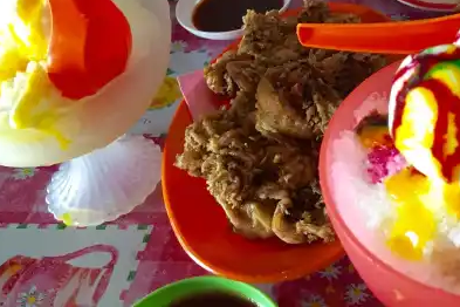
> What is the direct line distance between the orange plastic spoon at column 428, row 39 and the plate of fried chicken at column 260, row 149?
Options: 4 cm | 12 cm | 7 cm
12 cm
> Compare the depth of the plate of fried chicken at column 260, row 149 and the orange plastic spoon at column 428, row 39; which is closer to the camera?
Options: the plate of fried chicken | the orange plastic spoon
the orange plastic spoon
